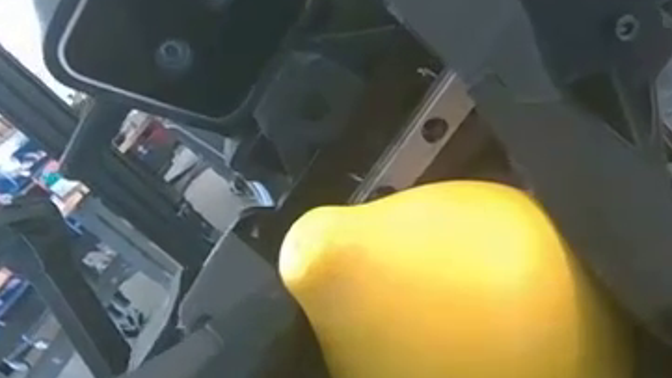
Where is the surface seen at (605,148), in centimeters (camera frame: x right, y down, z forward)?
(4.1, -0.6, 8.7)

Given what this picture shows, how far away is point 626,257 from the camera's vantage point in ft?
0.266

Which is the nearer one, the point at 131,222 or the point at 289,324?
the point at 289,324

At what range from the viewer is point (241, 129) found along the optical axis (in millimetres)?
156

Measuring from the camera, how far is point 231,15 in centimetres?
14.2

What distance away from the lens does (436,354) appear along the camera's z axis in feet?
0.264

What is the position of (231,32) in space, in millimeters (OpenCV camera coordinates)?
(-23, -36, 144)

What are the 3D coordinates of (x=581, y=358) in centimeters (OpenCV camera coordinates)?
(3.4, 2.4, 8.0)

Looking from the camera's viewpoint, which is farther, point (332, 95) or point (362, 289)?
point (332, 95)

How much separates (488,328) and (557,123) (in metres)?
0.034

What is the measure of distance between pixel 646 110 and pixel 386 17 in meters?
0.069

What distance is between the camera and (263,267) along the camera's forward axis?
14.2 cm

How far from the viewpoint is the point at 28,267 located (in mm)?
710

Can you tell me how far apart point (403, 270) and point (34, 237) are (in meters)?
0.718

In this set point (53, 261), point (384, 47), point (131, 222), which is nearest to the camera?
point (384, 47)

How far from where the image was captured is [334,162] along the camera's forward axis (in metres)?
0.150

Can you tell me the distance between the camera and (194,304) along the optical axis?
154mm

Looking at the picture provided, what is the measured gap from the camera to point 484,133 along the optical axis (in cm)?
14.2

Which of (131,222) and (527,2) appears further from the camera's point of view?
(131,222)

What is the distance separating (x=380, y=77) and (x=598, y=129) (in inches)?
2.60

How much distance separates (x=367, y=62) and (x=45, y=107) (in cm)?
48.3

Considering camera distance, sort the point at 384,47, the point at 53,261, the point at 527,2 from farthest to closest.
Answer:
the point at 53,261 > the point at 384,47 > the point at 527,2
